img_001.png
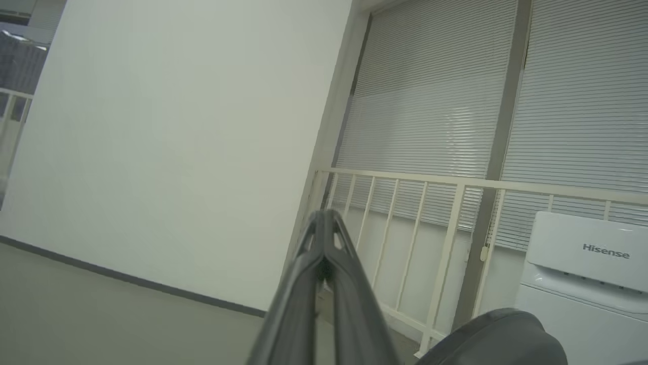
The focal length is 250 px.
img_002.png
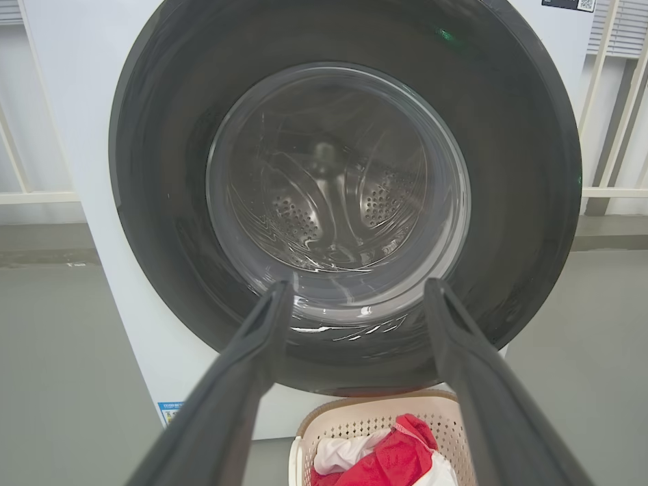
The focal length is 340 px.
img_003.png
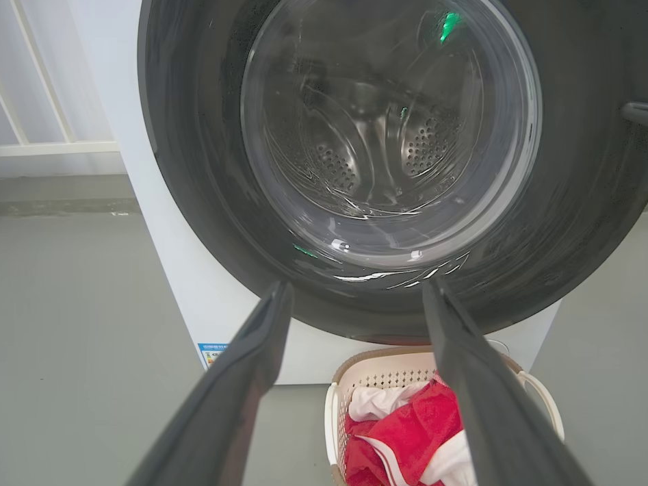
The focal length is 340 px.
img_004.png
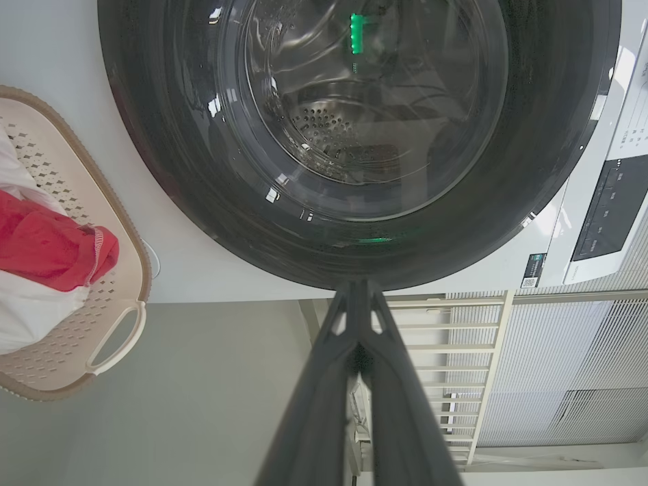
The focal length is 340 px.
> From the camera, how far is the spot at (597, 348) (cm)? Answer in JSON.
{"estimate_cm": 171.5}
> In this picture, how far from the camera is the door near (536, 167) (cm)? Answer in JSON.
{"estimate_cm": 33.0}
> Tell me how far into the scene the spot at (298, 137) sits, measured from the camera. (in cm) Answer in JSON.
{"estimate_cm": 41.0}
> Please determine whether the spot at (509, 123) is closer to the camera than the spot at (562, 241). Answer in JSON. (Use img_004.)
{"estimate": true}
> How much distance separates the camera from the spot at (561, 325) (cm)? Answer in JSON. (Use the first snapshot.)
{"estimate_cm": 34.5}
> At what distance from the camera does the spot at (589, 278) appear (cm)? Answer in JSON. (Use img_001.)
{"estimate_cm": 34.3}
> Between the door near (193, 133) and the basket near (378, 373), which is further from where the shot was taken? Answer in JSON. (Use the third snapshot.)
{"estimate": "basket"}
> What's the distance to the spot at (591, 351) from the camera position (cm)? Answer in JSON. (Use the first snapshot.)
{"estimate_cm": 31.6}
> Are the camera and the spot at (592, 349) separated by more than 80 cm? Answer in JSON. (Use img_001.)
{"estimate": false}
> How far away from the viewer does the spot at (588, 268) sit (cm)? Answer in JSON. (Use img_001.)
{"estimate_cm": 34.6}
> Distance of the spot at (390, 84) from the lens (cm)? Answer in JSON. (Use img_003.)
{"estimate_cm": 35.4}
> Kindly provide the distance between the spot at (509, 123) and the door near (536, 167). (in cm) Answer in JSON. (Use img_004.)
{"estimate_cm": 5.5}
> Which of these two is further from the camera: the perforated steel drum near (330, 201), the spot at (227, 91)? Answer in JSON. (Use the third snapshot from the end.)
{"estimate": "perforated steel drum near (330, 201)"}
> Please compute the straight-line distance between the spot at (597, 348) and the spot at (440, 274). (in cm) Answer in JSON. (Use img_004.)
{"estimate_cm": 196.4}
